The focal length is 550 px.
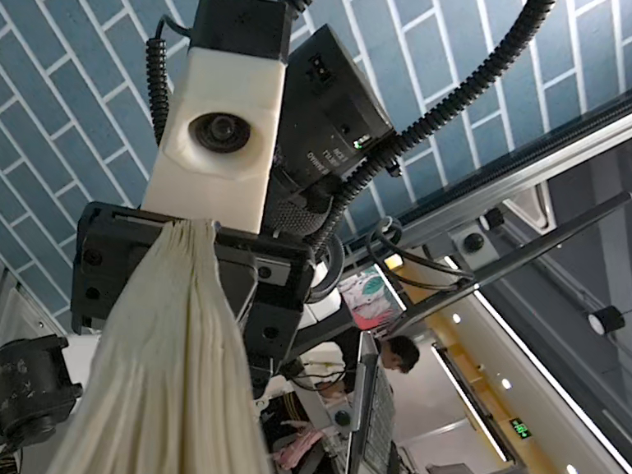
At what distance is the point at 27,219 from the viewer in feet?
2.321

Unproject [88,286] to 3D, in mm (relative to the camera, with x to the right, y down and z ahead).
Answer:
(-83, 16, 194)

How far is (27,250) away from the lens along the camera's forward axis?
728 mm

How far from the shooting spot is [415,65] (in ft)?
2.543

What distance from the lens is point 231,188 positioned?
0.176 meters

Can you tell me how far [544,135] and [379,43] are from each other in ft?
0.840

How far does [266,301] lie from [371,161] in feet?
0.287

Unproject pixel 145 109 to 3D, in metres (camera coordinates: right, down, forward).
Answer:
(-0.211, -0.151, 0.694)

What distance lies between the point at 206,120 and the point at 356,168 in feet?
0.418

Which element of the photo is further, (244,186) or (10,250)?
(10,250)

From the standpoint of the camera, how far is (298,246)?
23.4 cm

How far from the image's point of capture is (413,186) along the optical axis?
0.857 meters

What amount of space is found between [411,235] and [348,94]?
0.599 meters

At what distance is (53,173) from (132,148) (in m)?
0.113

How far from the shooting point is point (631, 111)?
863 mm

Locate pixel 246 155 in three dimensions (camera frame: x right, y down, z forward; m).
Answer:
(-0.021, -0.022, 0.168)

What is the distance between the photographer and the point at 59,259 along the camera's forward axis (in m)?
0.750

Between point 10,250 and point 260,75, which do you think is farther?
point 10,250

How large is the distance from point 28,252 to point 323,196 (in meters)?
0.609

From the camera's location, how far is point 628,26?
0.830 m
